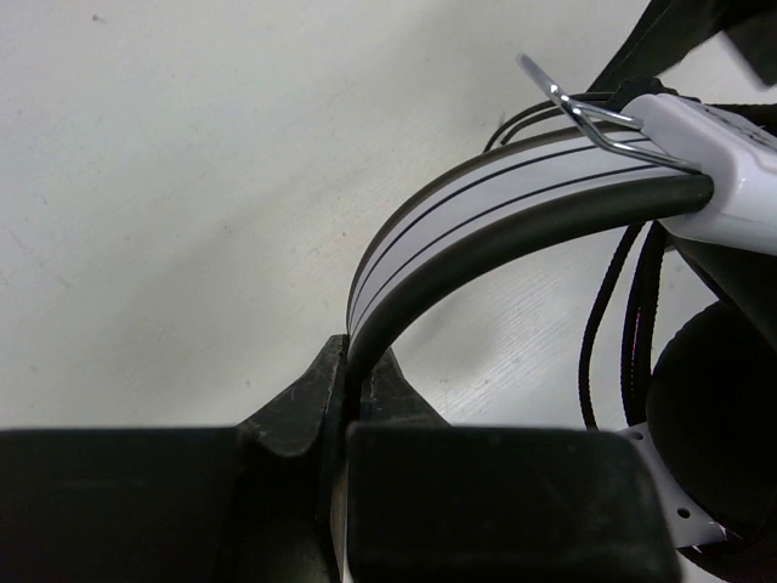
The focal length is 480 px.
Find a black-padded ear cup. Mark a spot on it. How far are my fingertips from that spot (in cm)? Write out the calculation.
Where the fingertips would meet: at (362, 349), depth ≈ 14.9 cm
Black-padded ear cup: at (713, 388), depth ≈ 17.0 cm
Ahead = object depth − fingertip depth = 17.0 − 14.9 = 2.1 cm
Right of the fingertips ≈ 12.6 cm
Down from the fingertips ≈ 1.6 cm
Distance = √(ahead² + right² + down²) = √(2.1² + 12.6² + 1.6²) = 12.9 cm
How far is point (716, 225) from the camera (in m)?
0.080
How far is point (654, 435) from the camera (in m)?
0.182
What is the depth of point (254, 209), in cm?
36.3
